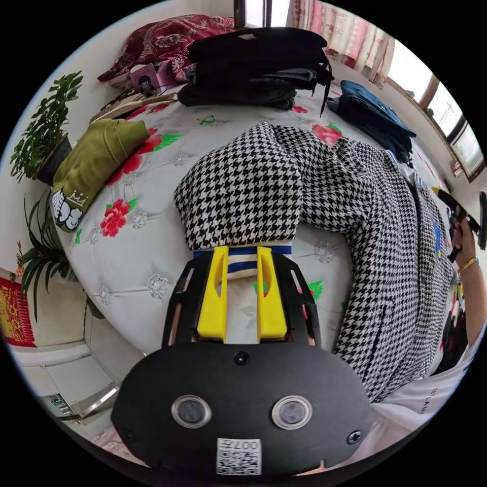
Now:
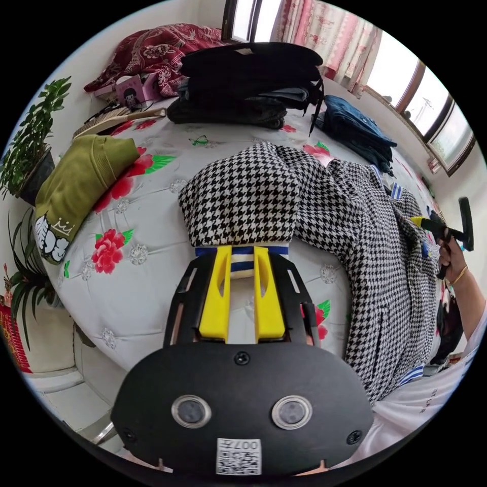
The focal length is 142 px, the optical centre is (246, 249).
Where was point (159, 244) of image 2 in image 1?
[158, 211]
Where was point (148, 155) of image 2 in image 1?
[158, 135]
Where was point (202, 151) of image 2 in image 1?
[208, 130]
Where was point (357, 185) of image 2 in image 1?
[367, 165]
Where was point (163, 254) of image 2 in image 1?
[160, 219]
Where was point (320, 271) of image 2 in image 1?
[318, 248]
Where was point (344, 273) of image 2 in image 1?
[348, 254]
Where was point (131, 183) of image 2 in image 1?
[140, 159]
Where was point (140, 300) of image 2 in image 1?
[135, 259]
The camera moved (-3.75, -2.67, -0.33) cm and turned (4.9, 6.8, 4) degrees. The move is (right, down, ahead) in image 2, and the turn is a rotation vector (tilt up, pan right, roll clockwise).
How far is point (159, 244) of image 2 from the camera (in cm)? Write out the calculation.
Match in image 1: (158, 211)
Lens distortion: too large to triangulate
Depth by eye ~ 18.3 cm
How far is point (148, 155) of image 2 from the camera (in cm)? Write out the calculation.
Match in image 1: (158, 135)
Lens distortion: too large to triangulate
Depth by eye ~ 23.8 cm
